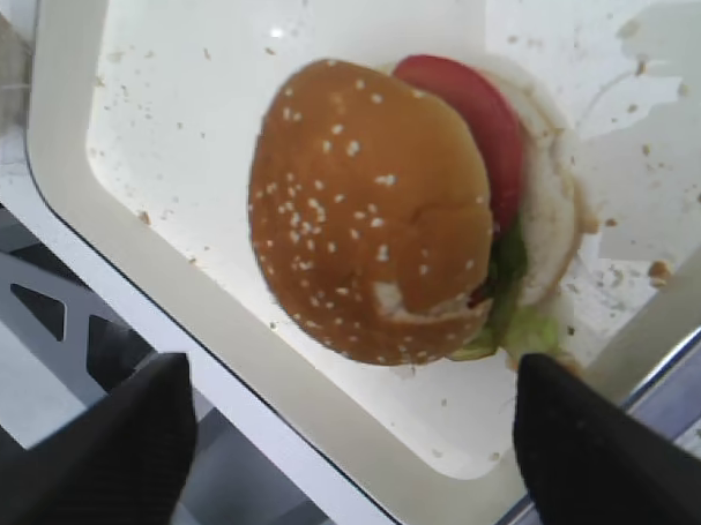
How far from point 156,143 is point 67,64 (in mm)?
49

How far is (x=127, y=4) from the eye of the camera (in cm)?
23.0

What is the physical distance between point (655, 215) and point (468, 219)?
63 mm

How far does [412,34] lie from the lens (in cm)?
17.3

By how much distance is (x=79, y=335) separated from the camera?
1.528 ft

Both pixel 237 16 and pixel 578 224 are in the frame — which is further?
pixel 237 16

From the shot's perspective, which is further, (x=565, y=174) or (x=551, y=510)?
(x=565, y=174)

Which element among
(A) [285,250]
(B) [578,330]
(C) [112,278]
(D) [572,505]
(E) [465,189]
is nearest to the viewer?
(D) [572,505]

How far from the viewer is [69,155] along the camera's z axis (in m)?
0.27

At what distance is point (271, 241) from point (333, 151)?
0.120 ft

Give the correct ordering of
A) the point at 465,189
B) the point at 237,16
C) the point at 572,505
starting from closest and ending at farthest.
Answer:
the point at 572,505 < the point at 465,189 < the point at 237,16

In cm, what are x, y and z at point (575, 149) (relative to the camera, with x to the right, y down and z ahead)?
(6.4, -3.2, 16.0)

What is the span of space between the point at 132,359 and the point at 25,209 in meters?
0.23

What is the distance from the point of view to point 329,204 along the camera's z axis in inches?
5.41

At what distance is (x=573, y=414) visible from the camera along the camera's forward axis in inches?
3.64

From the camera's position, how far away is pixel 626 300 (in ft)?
0.55

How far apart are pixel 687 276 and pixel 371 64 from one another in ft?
0.37

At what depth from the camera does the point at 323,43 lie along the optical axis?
0.621ft

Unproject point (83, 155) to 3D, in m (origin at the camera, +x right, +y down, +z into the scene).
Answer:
(-0.129, -0.052, 0.274)

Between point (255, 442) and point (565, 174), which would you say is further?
point (255, 442)

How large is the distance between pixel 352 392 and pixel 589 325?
102 millimetres

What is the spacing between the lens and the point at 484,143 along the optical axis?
0.15m

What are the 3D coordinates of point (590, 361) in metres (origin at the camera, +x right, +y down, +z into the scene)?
(0.076, 0.031, 0.180)
